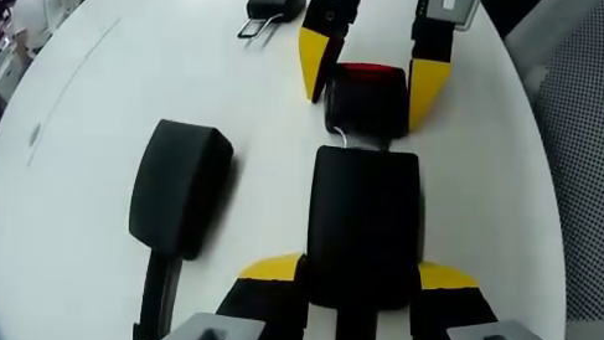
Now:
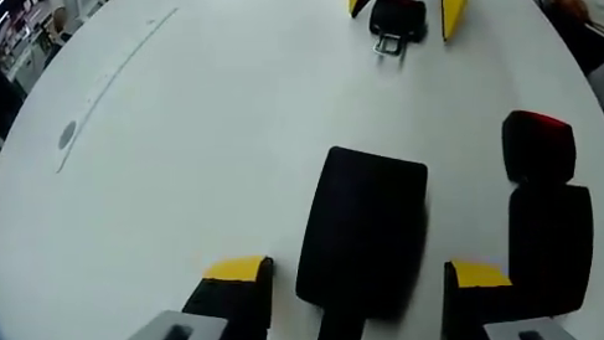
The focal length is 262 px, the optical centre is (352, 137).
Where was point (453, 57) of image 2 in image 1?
hidden
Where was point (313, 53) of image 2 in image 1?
[200, 46]
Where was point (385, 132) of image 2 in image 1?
[230, 106]
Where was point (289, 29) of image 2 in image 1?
[191, 27]
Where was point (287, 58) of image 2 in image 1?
[180, 53]
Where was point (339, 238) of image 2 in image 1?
[152, 185]
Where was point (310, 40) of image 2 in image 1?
[203, 34]
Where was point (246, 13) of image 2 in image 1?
[167, 16]
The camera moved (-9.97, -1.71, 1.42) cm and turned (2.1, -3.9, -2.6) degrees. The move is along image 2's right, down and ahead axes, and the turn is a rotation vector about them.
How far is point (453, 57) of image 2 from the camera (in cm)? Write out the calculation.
Match in image 1: hidden, so can't triangulate
Depth by eye: about 22.0 cm
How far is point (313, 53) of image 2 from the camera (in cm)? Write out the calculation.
Match in image 1: (200, 46)
Lens distortion: too large to triangulate
Depth by eye: about 22.0 cm
